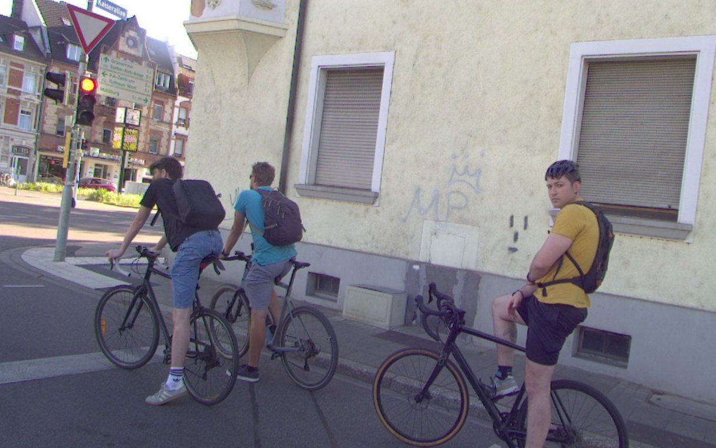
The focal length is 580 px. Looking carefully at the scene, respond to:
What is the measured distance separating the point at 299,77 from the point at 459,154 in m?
3.09

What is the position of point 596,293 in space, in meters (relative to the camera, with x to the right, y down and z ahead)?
(1.44, 0.40, 3.39)

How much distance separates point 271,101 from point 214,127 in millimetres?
1346

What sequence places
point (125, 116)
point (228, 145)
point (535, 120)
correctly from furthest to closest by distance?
point (125, 116) → point (228, 145) → point (535, 120)

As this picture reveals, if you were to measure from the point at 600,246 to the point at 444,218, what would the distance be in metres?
4.20

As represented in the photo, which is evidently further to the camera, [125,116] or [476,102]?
[125,116]

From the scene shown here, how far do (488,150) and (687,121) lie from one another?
7.44ft

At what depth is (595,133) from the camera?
6.56m

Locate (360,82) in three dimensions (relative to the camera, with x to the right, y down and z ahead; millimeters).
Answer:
(54, -2019, 8666)

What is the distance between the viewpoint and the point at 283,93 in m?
9.35

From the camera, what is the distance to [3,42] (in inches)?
2184

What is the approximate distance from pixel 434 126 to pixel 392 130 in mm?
679

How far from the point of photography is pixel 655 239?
19.6ft

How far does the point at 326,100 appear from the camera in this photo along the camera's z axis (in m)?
9.03

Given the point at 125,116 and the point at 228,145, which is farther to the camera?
the point at 125,116

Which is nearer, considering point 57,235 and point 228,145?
point 228,145

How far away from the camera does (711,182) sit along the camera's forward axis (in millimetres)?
5691

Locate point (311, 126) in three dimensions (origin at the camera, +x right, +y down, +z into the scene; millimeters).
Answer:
(-684, -1439, 8981)

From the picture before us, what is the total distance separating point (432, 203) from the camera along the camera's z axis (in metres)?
7.63

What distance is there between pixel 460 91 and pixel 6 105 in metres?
58.5

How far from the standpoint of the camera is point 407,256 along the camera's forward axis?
7820 millimetres

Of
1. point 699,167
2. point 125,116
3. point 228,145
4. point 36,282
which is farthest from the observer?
point 125,116

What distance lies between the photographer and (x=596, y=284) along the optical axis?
10.9 feet
